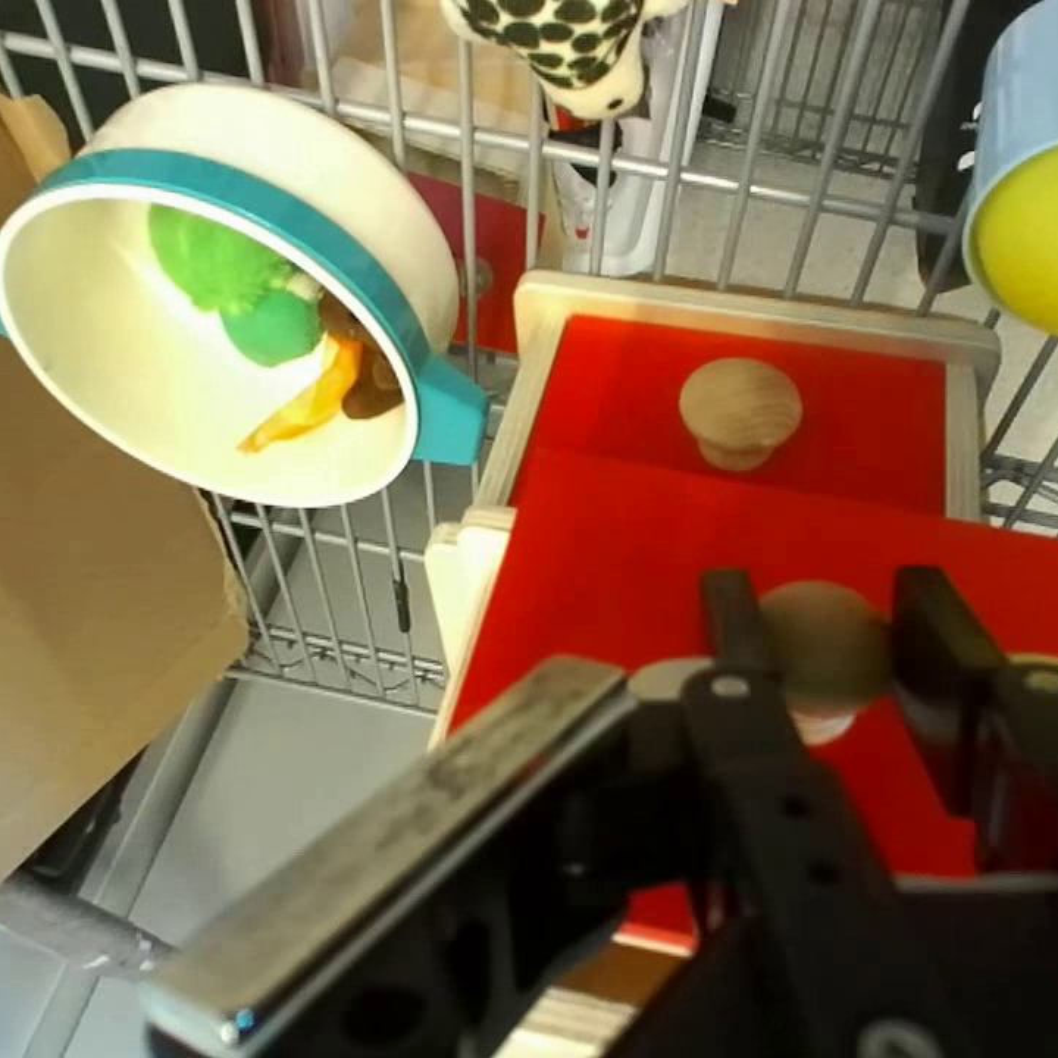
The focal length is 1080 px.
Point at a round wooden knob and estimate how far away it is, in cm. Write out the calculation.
Position in the image: (739, 401)
Endpoints: (694, 435), (791, 382)
Span in the image = √((791 - 694)² + (435 - 382)²) = 111 px
Real span ≈ 3.1 cm
Distance = focal length × real span / span in the image = 1080 × 3.1 / 111 = 30.2 cm
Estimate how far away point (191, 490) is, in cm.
46.0
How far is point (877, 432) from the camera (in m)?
0.311
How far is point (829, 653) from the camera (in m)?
0.160
